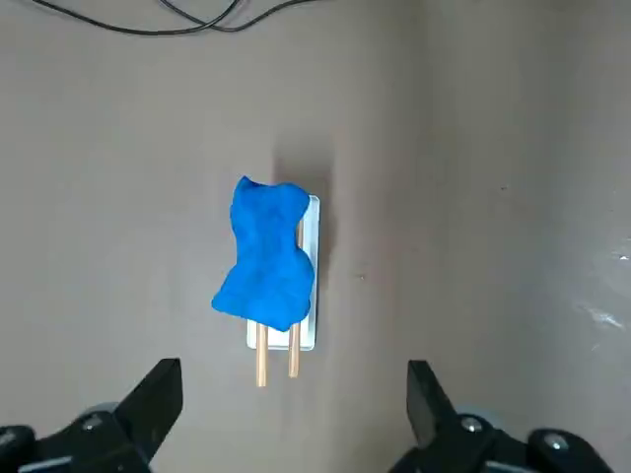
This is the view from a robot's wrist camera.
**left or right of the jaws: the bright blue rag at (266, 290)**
left

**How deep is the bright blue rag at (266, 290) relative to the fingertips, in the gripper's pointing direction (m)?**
0.261 m

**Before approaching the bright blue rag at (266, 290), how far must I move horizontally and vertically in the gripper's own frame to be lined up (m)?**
left by 0.052 m and down by 0.036 m

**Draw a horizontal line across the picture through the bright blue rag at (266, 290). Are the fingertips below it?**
yes

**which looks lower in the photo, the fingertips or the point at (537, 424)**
the point at (537, 424)

